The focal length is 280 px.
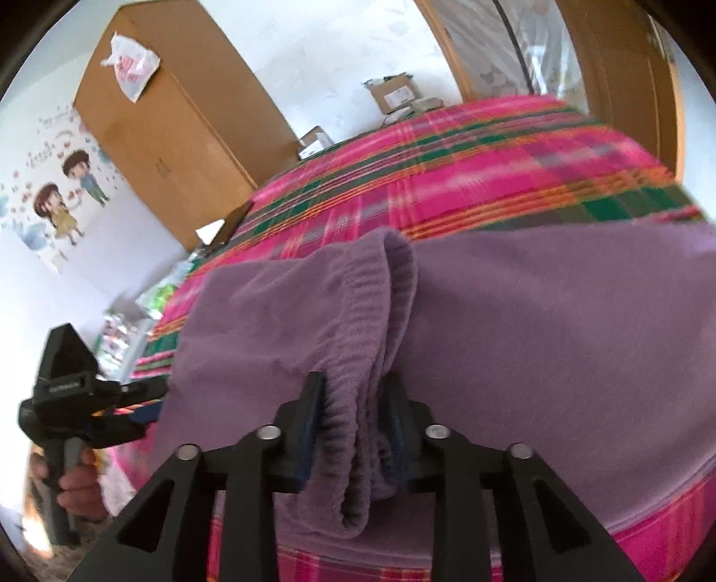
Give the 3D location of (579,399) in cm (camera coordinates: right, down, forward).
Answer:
(9.5, 3.9, 8.5)

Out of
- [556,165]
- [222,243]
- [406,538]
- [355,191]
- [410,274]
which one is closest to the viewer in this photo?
[406,538]

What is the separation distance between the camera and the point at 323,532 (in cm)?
8.4

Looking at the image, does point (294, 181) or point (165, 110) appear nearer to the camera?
point (294, 181)

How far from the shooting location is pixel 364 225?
0.903 ft

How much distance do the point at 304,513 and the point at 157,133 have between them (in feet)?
5.080

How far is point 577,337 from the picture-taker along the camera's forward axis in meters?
0.099

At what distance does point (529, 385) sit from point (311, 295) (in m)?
0.132

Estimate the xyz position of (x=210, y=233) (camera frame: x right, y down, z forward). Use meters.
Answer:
(-0.463, -0.234, 0.769)

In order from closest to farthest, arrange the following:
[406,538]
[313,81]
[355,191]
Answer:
[406,538] < [355,191] < [313,81]

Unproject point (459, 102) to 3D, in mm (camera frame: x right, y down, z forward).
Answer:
(518, -1034, 1041)

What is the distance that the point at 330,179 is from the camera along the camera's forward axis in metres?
0.428

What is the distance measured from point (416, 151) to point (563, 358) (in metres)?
0.358

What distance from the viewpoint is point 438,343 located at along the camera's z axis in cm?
13.5

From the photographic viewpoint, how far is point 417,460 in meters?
0.070

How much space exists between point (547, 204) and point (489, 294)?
11.8 centimetres

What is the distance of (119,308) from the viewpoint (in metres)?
1.157

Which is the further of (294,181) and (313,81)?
(313,81)

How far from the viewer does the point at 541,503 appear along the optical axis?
4.8 cm

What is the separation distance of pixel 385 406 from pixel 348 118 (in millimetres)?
1590

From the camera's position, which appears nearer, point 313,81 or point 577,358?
point 577,358

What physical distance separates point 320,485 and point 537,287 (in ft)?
0.456

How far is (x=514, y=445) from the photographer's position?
2.59 inches
